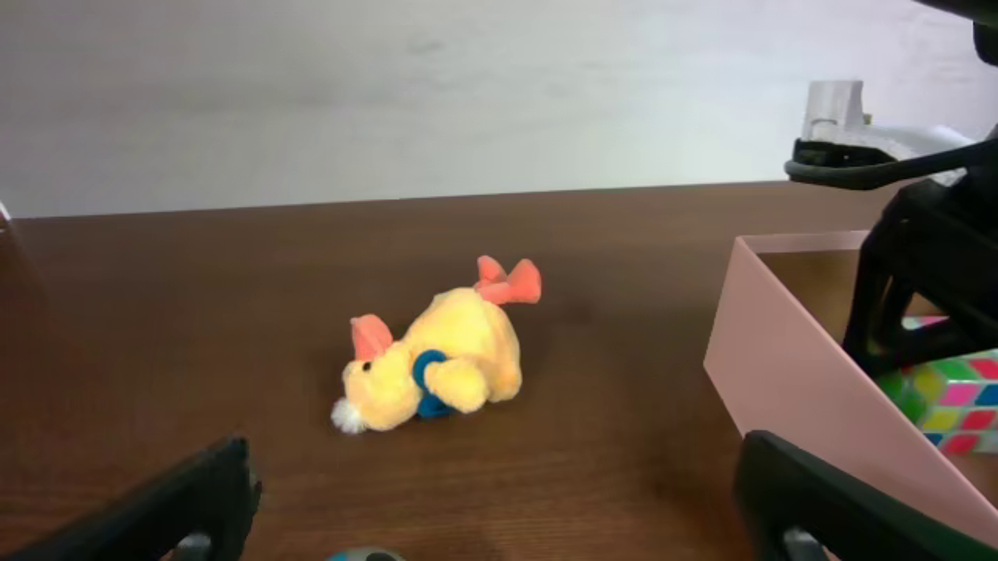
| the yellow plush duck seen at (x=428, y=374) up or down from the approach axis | down |
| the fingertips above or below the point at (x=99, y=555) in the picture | above |
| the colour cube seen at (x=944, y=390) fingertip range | 26 cm |
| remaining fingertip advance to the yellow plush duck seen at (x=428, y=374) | 17 cm |
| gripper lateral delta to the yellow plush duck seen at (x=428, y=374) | left: 4 cm |
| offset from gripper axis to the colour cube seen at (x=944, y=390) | right: 22 cm and down: 8 cm |
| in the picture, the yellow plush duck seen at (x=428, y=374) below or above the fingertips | above |
